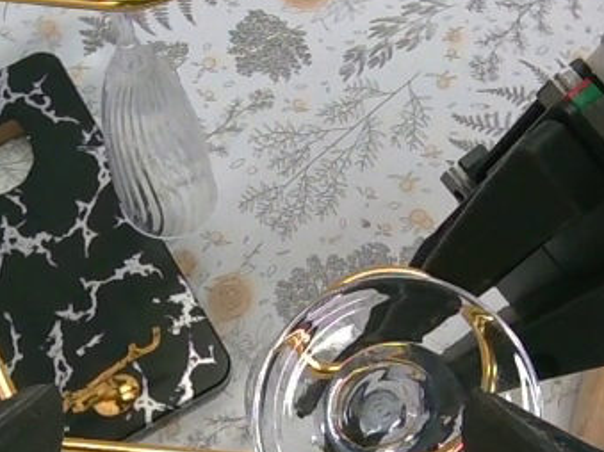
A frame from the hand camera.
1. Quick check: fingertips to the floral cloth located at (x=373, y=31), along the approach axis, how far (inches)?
16.4 inches ahead.
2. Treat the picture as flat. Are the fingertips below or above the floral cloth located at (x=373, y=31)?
In the picture, the fingertips are below the floral cloth located at (x=373, y=31).
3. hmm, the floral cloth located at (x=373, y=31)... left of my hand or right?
It's right for the floral cloth located at (x=373, y=31).
